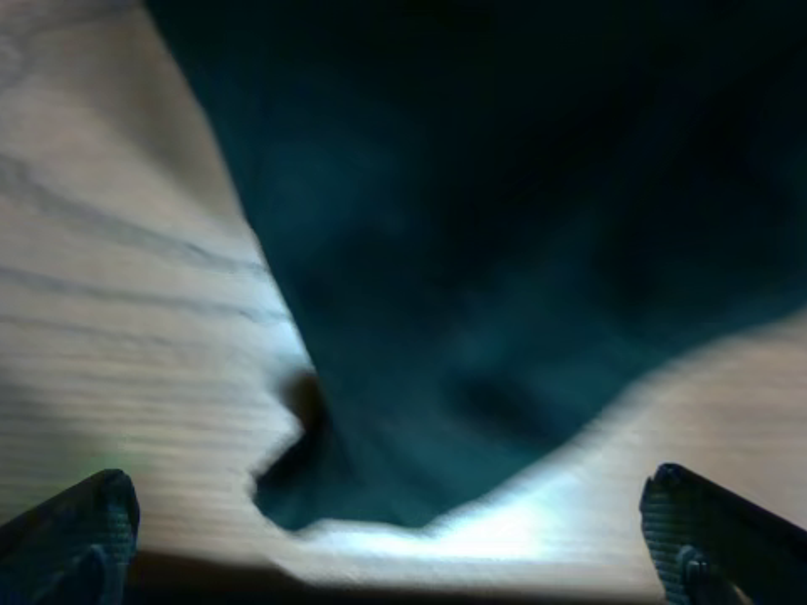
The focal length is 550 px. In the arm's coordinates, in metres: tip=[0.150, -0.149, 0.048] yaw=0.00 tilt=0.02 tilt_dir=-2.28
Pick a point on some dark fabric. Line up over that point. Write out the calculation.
Dark fabric: pixel (564, 185)
Spot straight below the gripper: (389, 390)
Offset right in the image ≈ 0.037 m
Offset up in the image ≈ 0.043 m
Image right, in the arm's axes = (cos(yaw), sin(yaw)) = (cos(0.00), sin(0.00)) = (1.000, 0.000)
Image up, in the arm's axes = (-sin(yaw), cos(yaw)) = (0.000, 1.000)
Move = offset right × image right + offset up × image up = 0.037 × (1.000, 0.000) + 0.043 × (0.000, 1.000) = (0.037, 0.043) m
Target = tip + move = (0.150, -0.149) + (0.037, 0.043) = (0.187, -0.106) m
Distance to move = √(0.037² + 0.043²) = 0.057 m
Lined up to begin with (within 0.02 m)? 0.057 ≥ 0.02, so no
